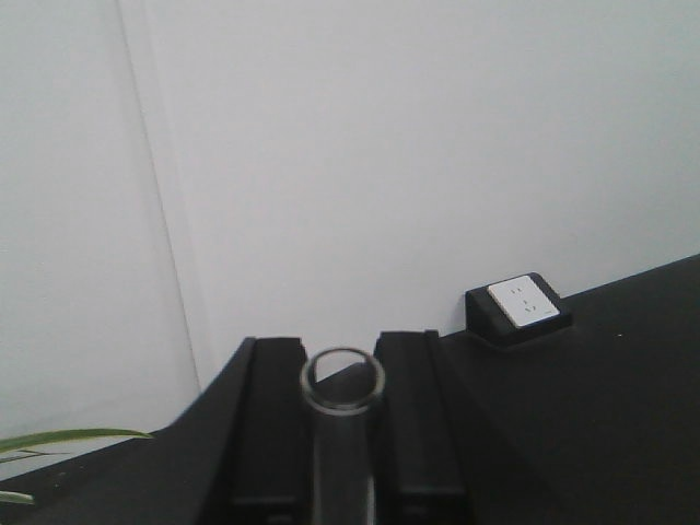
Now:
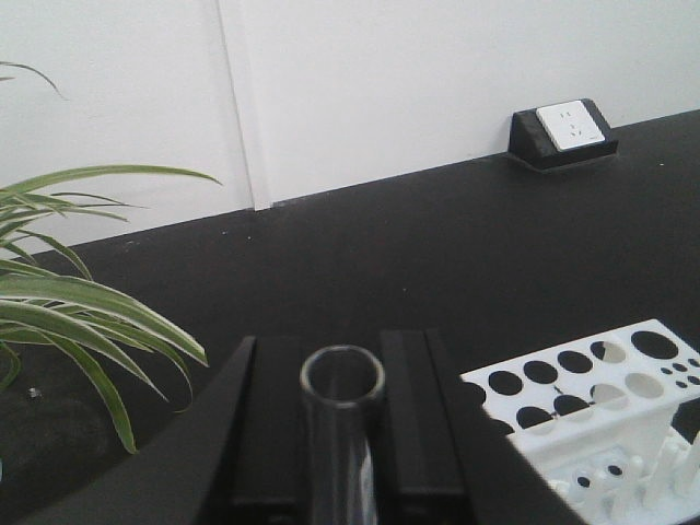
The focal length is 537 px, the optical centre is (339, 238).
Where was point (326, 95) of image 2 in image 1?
[278, 291]
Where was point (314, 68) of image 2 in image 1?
[264, 266]
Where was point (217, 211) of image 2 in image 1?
[162, 425]
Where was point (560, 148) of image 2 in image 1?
[518, 325]
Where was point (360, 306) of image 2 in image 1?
out of view
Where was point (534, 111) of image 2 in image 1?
[485, 288]
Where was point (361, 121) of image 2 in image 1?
[316, 313]
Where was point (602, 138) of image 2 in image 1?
[556, 311]
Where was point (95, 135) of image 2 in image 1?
[28, 356]
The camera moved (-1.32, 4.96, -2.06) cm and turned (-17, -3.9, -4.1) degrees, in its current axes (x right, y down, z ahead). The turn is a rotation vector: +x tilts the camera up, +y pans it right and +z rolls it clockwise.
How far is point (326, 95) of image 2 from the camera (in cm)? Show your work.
Same point in image 1: (278, 291)
Lens distortion: small
With the camera's turn undone = (278, 291) rotated by (17, 3.9, 4.1) degrees = (316, 127)
Parallax in y = 127 - 95 = 32 px
Pixels from centre = 127 - 238 = -111 px
Depth = (focal length * move down - pixels from centre * move ahead) / parallax = (537 * 4.96 - (-111) * (-2.06)) / 32 = (2663.52 - 228.66) / 32 = 2434.86 / 32 = 76.1 cm
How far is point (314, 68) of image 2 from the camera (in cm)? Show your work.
Same point in image 1: (264, 266)
Lens distortion: small
With the camera's turn undone = (264, 266) rotated by (17, 3.9, 4.1) degrees = (303, 100)
Parallax in y = 100 - 68 = 32 px
Pixels from centre = 100 - 238 = -138 px
Depth = (focal length * move down - pixels from centre * move ahead) / parallax = (537 * 4.96 - (-138) * (-2.06)) / 32 = (2663.52 - 284.28) / 32 = 2379.24 / 32 = 74.4 cm
